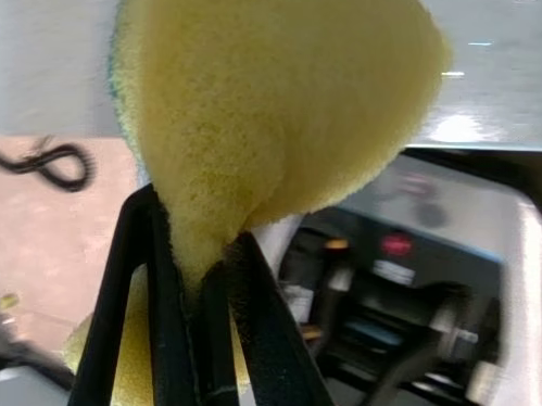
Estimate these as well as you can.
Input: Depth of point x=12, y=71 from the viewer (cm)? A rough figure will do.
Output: 36 centimeters
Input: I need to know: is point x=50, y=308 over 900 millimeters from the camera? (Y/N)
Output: Y
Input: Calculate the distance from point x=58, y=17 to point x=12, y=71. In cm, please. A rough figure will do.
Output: 5 centimeters
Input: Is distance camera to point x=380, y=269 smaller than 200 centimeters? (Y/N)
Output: Y
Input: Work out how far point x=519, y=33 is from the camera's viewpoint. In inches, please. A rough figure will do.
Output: 10 inches
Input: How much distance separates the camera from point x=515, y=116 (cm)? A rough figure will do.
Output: 26 centimeters
